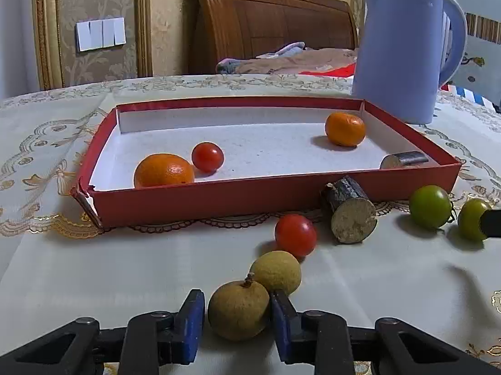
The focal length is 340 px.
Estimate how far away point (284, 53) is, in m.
1.50
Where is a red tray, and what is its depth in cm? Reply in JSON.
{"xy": [281, 158], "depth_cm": 32.3}
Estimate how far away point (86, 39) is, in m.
0.84
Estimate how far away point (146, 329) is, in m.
0.09
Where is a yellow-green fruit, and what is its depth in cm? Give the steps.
Position in the image: (276, 269)
Edges: (261, 255), (295, 289)
Apparent size = √((295 − 261)² + (289 − 255)²) = 48 px
Real size ≈ 2.6 cm
Depth = focal length × real size / apparent size = 340 × 2.6 / 48 = 18.4 cm
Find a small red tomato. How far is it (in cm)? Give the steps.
Position in the image: (294, 232)
Edges: (276, 225), (315, 244)
Apparent size = √((315 − 276)² + (244 − 225)²) = 43 px
Real size ≈ 2.6 cm
Depth = focal length × real size / apparent size = 340 × 2.6 / 43 = 20.6 cm
